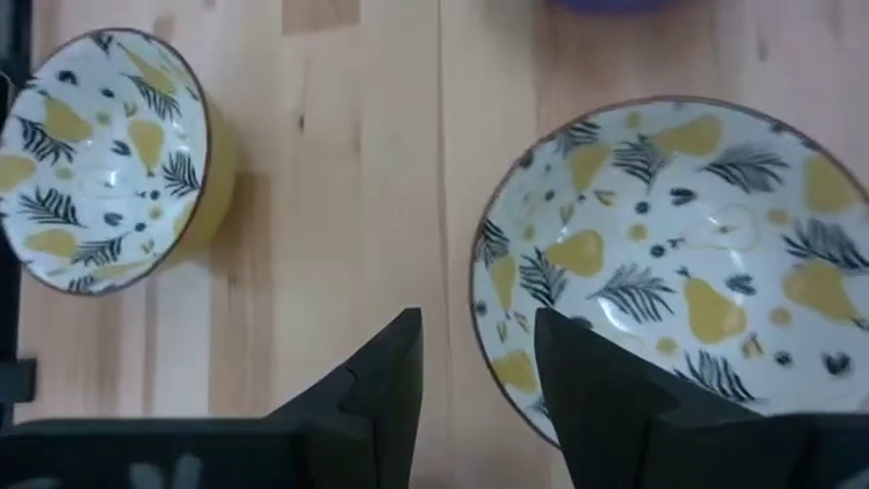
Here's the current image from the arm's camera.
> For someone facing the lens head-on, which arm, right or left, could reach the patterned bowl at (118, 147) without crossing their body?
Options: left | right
right
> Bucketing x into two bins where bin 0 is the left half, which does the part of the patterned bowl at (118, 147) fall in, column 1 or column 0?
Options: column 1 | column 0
column 0
